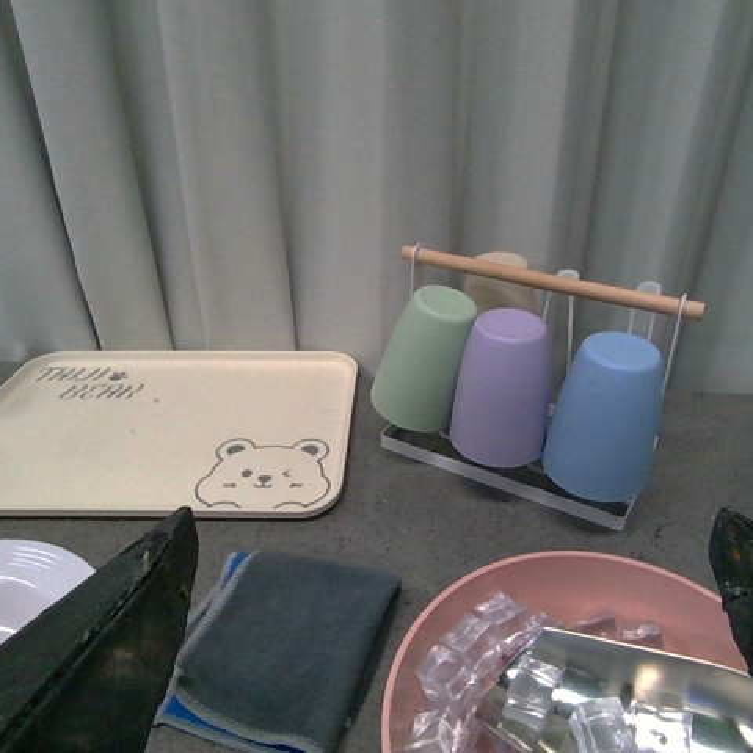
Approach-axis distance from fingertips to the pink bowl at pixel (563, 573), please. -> approx. 17.1 centimetres
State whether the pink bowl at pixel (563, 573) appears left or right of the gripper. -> right
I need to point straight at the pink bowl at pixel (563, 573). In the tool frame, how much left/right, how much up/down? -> 8.8 centimetres to the right, 19.4 centimetres down
